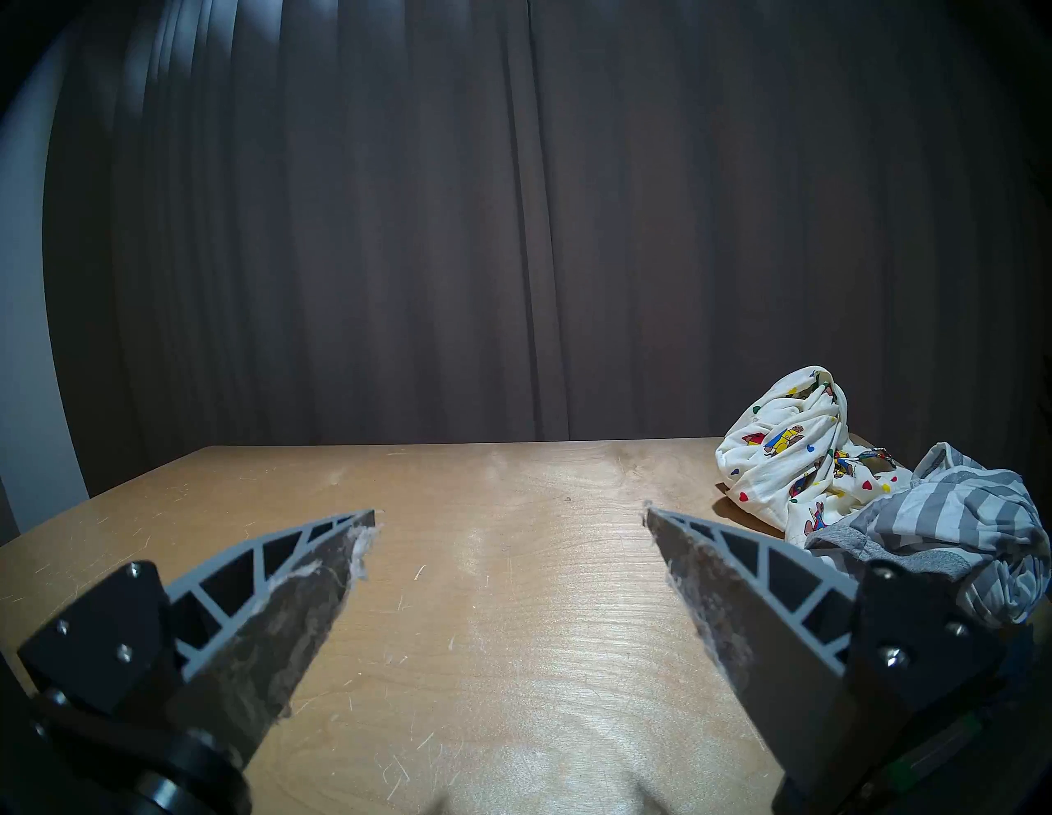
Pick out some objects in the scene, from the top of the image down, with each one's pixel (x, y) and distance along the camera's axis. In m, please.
- dark gray curtain: [333, 221]; 1.097 m
- white patterned cloth: [790, 461]; 0.345 m

